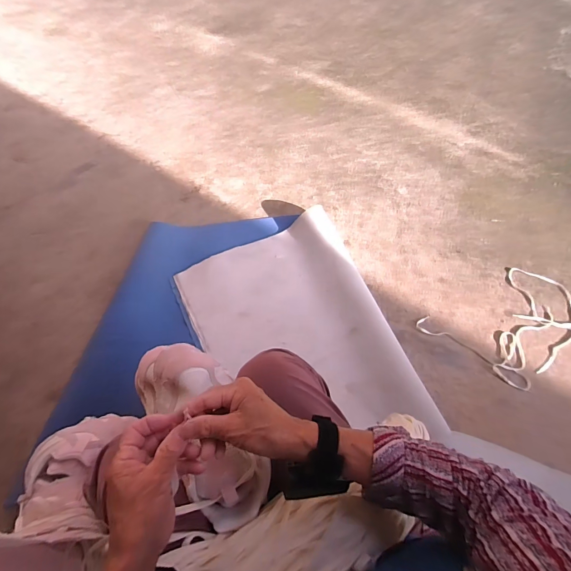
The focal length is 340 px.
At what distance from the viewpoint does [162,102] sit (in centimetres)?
165.7

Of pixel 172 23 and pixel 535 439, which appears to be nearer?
pixel 535 439

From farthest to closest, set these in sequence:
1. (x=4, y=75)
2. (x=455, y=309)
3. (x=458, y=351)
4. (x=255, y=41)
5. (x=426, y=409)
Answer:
(x=255, y=41) → (x=4, y=75) → (x=455, y=309) → (x=458, y=351) → (x=426, y=409)

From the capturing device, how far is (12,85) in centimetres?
168.6

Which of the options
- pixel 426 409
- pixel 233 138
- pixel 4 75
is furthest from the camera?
pixel 4 75

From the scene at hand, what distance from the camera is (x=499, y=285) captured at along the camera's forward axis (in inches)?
47.45

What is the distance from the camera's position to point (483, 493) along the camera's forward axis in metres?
0.312

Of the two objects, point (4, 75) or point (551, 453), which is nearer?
point (551, 453)

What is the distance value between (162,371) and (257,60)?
2081 mm

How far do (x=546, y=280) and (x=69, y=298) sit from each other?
163.0 centimetres

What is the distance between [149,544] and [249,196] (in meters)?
1.170

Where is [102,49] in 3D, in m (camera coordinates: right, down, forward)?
(-1.045, -1.356, 1.939)

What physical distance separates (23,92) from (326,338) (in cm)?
191.4

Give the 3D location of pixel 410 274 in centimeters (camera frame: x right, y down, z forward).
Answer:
(43.9, -4.0, 117.7)

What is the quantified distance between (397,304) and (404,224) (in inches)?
15.68

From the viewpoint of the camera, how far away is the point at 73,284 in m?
1.079

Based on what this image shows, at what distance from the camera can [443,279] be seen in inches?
46.69

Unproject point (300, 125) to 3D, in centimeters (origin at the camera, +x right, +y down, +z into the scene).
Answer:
(7.4, -76.9, 161.4)

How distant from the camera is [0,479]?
790 mm

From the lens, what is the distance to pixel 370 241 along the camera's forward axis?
124.2cm

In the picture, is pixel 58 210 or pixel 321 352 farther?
pixel 58 210

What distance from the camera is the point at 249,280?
43.46 inches

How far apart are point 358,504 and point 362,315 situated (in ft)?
2.044
